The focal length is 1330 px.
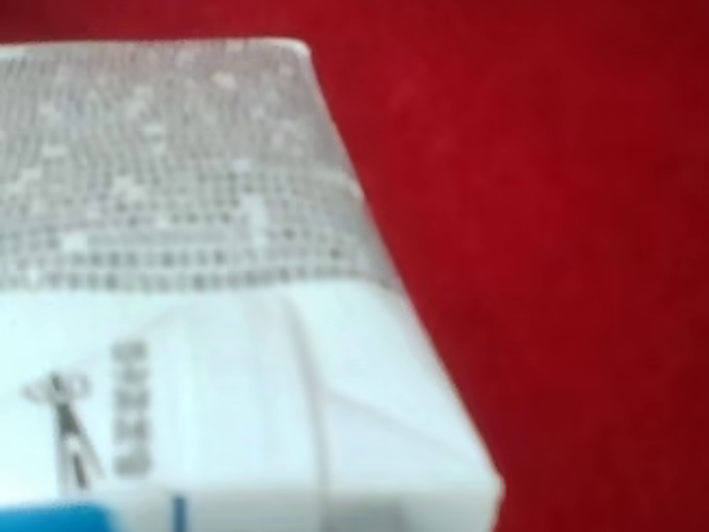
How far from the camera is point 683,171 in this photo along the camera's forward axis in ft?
1.038

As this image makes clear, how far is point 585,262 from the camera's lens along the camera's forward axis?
328mm

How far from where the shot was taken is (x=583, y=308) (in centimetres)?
33.1

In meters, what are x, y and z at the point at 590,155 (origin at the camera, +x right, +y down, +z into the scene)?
(0.057, -0.027, 0.321)

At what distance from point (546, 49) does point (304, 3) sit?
6.1cm

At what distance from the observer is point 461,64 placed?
1.060ft

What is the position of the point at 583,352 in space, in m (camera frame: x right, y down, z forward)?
(0.057, 0.021, 0.332)

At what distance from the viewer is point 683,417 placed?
0.328m

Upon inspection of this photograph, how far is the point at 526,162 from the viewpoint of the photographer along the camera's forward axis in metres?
0.325

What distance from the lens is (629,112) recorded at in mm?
316

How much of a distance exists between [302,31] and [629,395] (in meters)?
0.122

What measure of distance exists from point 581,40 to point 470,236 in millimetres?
55

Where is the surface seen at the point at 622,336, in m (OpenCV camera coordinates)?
(0.066, 0.018, 0.329)

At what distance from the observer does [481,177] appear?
32.9cm

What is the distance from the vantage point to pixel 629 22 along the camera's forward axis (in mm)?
310

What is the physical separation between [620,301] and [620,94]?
0.051m
